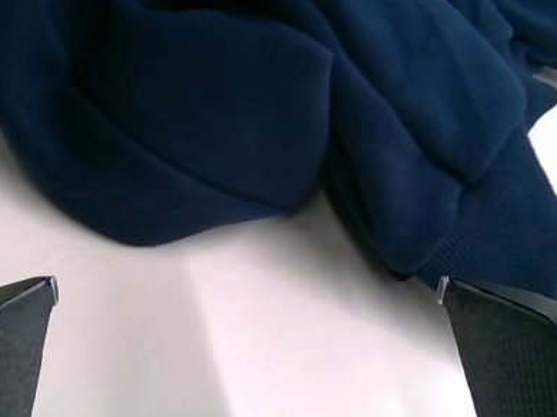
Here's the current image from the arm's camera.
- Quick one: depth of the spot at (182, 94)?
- ~15.1 cm.
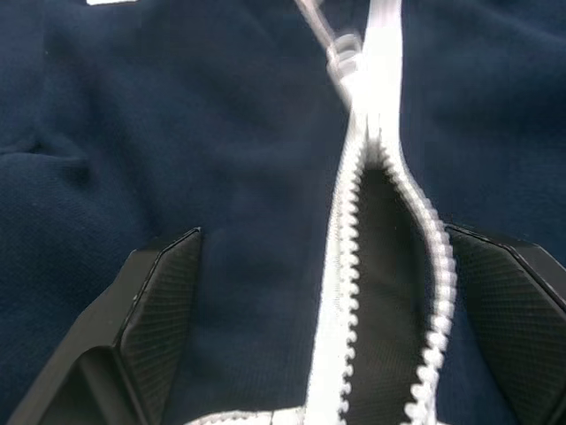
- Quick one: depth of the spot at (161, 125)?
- ~10.9 cm.
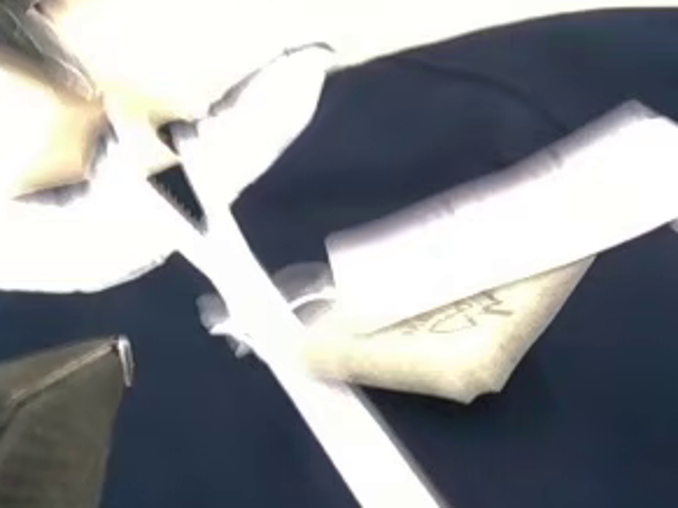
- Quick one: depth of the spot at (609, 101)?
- ~28.9 cm.
